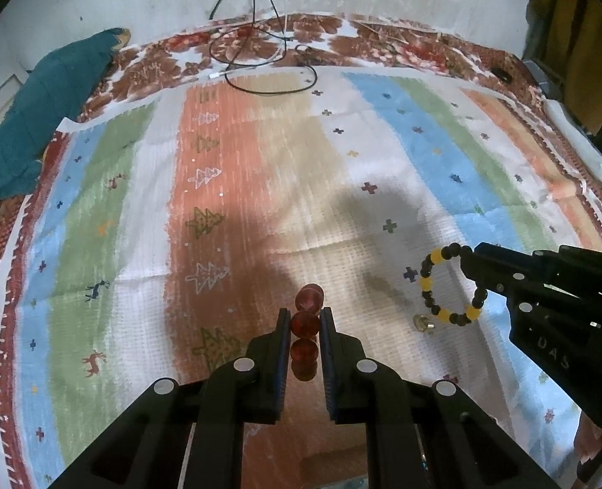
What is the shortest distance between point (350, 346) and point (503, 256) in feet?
0.381

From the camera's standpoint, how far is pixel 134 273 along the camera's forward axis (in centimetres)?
22.2

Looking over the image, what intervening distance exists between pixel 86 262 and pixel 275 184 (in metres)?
0.248

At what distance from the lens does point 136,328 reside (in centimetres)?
19.4

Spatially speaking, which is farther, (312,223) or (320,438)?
(312,223)

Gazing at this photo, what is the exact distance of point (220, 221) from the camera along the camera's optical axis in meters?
0.259

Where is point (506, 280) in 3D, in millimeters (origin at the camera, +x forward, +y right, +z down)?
(108, 112, 18)

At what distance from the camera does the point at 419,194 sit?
28.8 centimetres

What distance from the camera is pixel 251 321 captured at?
208 millimetres

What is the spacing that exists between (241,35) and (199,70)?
0.207m

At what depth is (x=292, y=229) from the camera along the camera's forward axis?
0.259 metres

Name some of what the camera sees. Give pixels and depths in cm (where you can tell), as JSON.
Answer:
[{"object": "red bead bracelet", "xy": [306, 326]}, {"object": "striped cloth", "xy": [258, 178], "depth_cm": 29.2}, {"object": "small metal charm", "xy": [423, 322], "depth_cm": 21.2}]

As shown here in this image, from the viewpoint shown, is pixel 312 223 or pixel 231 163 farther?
pixel 231 163

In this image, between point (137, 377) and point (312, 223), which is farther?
point (312, 223)

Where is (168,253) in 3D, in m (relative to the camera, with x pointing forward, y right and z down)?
(0.236, -0.132, 0.008)

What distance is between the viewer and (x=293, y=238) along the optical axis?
0.253 m

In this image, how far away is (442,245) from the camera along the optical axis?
250 mm

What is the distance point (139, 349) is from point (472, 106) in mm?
743
